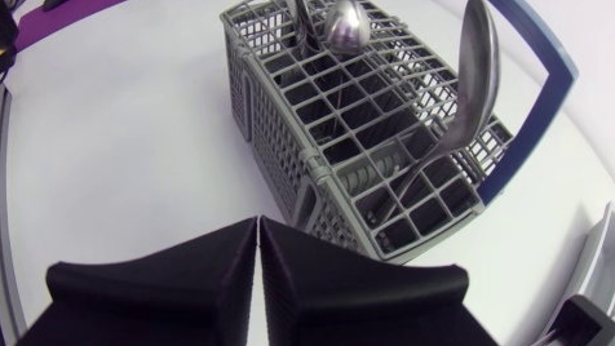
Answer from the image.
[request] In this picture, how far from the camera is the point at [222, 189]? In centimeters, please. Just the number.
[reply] 25.7
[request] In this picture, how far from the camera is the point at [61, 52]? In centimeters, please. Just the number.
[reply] 33.3
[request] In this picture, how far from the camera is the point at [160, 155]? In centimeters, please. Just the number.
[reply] 26.4
